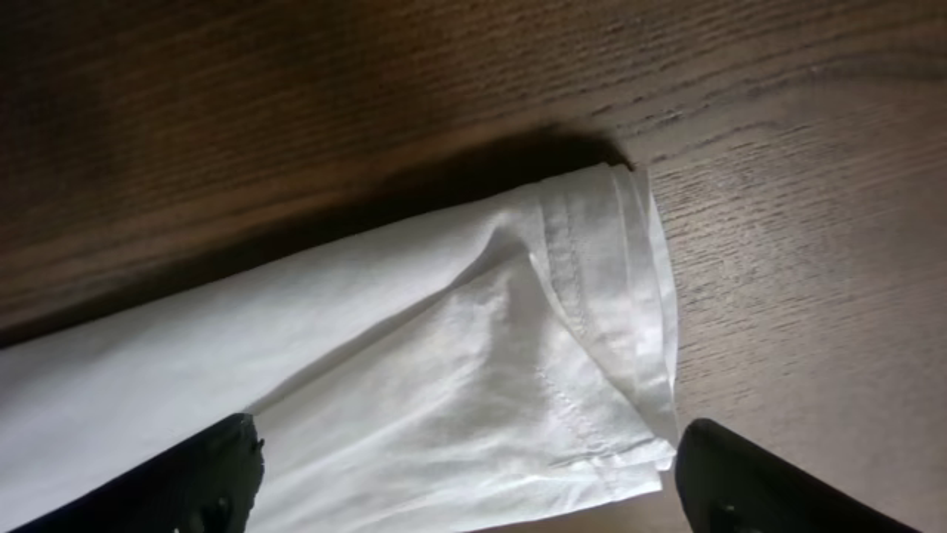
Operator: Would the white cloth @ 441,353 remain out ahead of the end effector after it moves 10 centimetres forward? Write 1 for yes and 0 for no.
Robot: 0
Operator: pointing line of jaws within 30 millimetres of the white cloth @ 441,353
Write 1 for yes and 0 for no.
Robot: 1
